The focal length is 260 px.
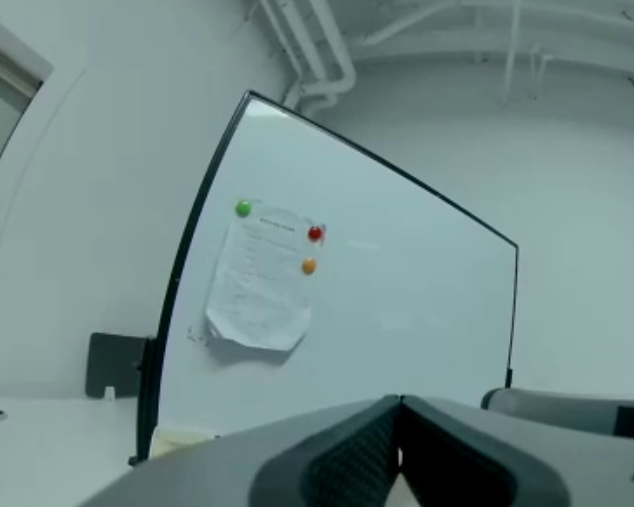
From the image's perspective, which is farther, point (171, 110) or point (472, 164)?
point (472, 164)

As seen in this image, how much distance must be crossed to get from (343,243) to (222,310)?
12.22 inches

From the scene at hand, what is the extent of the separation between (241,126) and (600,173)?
6.112 ft

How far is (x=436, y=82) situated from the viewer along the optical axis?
67.00 inches

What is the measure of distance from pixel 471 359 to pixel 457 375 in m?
0.088

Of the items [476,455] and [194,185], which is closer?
[476,455]

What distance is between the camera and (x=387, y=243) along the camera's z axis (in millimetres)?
689

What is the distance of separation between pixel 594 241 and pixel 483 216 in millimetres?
665

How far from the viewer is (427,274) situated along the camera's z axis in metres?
0.730

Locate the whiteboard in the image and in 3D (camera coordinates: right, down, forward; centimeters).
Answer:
(394, 316), at (20.2, 16.9, 66.8)

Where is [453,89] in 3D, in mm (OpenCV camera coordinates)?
(944, -1260, 1613)

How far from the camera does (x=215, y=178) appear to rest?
554 millimetres

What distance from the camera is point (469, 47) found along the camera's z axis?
144.7cm

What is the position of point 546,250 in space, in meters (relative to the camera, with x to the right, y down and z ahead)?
(1.189, -0.032, 1.045)

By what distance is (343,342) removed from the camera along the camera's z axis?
609 mm

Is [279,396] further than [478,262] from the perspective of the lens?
No

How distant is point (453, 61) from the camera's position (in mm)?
1697

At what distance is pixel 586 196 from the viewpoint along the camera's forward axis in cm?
98.1
